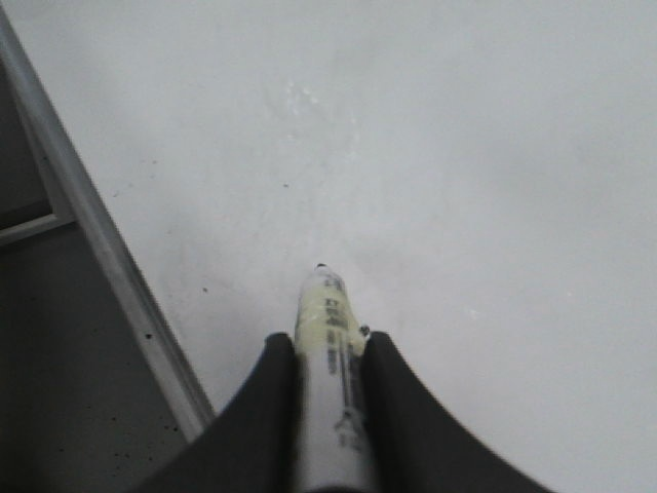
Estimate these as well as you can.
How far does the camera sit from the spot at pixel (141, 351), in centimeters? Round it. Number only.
26

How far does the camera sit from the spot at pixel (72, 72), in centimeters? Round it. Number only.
33

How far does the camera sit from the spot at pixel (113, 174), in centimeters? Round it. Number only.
30

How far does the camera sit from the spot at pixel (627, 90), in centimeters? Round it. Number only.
19

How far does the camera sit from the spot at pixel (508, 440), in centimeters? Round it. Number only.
19

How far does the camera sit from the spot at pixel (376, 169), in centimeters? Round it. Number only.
22

